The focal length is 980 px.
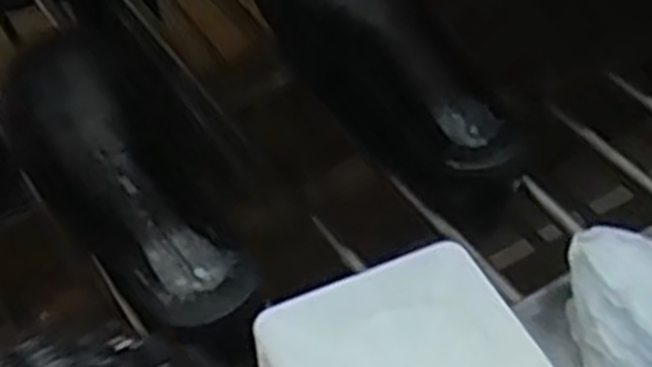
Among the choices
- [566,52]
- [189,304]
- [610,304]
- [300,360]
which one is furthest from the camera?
[566,52]

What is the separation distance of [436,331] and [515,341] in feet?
0.100

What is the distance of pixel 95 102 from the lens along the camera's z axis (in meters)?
0.615

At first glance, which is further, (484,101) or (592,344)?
(484,101)

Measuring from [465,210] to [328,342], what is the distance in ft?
0.897

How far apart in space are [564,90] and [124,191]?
1.668ft

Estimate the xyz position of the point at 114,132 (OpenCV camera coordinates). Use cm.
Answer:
(-12.8, -3.1, 59.8)

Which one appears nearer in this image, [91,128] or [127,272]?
[127,272]

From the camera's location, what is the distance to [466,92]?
2.034 ft

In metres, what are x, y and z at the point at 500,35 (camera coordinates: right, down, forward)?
(0.171, -0.146, 0.950)

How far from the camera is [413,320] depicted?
14.98 inches

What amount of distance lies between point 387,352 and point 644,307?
154mm

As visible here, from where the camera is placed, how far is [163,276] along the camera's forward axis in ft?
1.745

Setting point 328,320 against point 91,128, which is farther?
point 91,128

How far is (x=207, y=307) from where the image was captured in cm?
52.1

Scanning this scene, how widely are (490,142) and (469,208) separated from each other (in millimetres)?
55

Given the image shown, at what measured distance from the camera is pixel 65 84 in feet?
2.040

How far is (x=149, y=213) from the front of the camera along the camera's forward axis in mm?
557

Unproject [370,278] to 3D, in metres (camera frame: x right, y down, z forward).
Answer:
(0.019, 0.039, 0.405)

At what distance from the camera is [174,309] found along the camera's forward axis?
51.6 cm

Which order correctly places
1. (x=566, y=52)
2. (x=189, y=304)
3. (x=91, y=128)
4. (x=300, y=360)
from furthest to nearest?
1. (x=566, y=52)
2. (x=91, y=128)
3. (x=189, y=304)
4. (x=300, y=360)

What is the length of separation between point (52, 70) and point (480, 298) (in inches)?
14.00

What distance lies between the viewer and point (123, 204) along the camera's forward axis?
1.848ft
